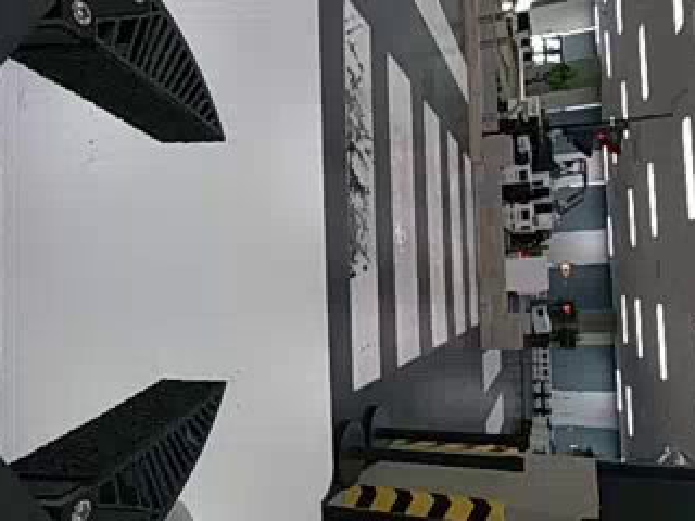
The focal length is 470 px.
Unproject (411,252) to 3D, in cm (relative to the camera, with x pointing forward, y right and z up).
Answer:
(365.5, 50.6, 5.9)

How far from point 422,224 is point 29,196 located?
377.2cm

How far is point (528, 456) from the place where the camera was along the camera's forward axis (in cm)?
264.7

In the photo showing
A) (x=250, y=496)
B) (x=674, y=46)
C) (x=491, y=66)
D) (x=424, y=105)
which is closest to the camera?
(x=250, y=496)

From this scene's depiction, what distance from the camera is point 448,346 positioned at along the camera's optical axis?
15.227 feet

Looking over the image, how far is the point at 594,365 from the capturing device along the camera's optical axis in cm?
1287.0

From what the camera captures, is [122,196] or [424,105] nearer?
[122,196]

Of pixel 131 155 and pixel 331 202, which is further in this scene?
pixel 331 202

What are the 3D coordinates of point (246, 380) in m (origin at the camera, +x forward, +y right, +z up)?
(0.542, -0.112, -0.135)

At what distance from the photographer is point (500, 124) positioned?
672.0 centimetres

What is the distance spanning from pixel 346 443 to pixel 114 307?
2.181m

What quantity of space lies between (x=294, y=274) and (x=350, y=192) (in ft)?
6.801

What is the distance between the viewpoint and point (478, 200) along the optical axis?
22.051ft

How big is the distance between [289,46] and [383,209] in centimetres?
248.4

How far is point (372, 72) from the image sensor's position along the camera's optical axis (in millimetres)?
3073

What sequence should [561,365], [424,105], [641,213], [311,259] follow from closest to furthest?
[311,259] → [424,105] → [641,213] → [561,365]

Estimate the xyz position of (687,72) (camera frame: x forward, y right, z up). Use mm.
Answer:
(5276, 4097, 2274)

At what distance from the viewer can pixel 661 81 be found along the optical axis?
6488 mm

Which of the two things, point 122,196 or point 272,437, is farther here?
point 272,437

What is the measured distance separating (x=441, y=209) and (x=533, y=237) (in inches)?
240.40

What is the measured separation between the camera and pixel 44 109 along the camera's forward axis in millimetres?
354

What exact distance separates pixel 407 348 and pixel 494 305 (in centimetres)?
378.8

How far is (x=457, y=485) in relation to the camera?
2376 mm
